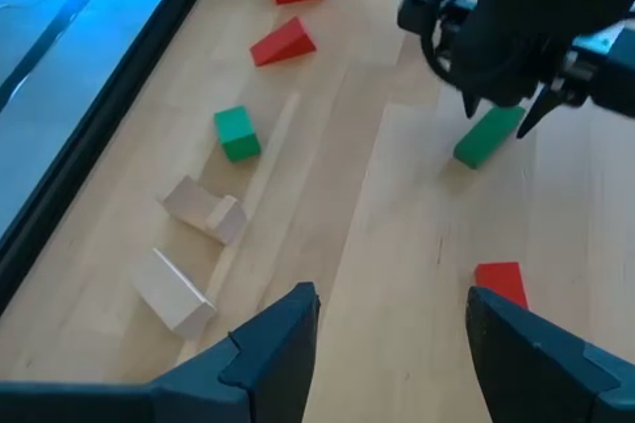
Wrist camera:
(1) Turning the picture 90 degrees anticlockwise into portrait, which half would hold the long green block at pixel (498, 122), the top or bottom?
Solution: top
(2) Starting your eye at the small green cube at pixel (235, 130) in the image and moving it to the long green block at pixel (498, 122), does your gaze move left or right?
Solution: right
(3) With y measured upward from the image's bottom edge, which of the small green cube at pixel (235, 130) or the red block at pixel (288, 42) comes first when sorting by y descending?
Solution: the red block
